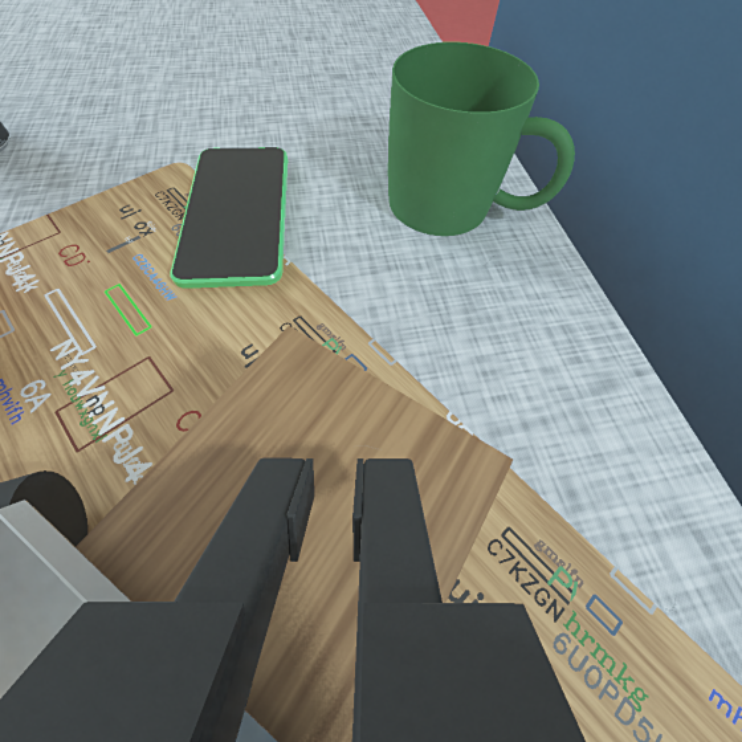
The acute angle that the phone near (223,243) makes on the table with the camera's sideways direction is 85 deg.
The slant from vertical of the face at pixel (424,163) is 1 deg.
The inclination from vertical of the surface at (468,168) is 1 deg.
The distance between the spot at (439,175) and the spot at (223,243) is 15.8 cm.
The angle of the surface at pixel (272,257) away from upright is 88 deg.
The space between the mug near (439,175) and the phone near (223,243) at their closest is 8.3 cm.
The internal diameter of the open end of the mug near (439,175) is 9.0 cm.
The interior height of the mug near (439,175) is 8.5 cm.
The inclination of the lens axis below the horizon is 61 deg.
